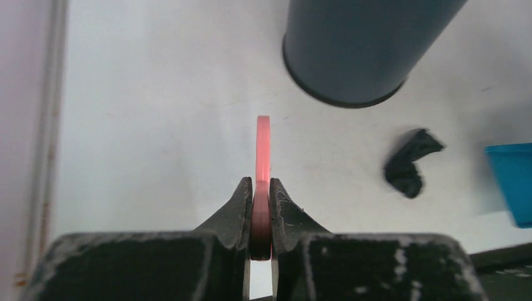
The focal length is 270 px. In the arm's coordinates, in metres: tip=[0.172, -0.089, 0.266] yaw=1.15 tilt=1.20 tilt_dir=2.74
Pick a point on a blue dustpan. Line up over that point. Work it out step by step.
Blue dustpan: pixel (510, 157)
Going straight down, the gripper lands at: (271, 219)
Gap right in the image: about 0.349 m
Gap up in the image: about 0.084 m
Image right, in the arm's axes = (cos(yaw), sin(yaw)) = (cos(1.15), sin(1.15)) = (0.408, 0.913)
Image up, in the arm's axes = (-sin(yaw), cos(yaw)) = (-0.913, 0.408)
Move = gap right * image right + gap up * image up = 0.349 * (0.408, 0.913) + 0.084 * (-0.913, 0.408) = (0.066, 0.353) m
New position = tip + move = (0.172, -0.089) + (0.066, 0.353) = (0.238, 0.264) m
Length of the move = sqrt(0.066^2 + 0.353^2) = 0.359 m
Lined up to begin with (within 0.02 m)? 0.359 >= 0.02, so no
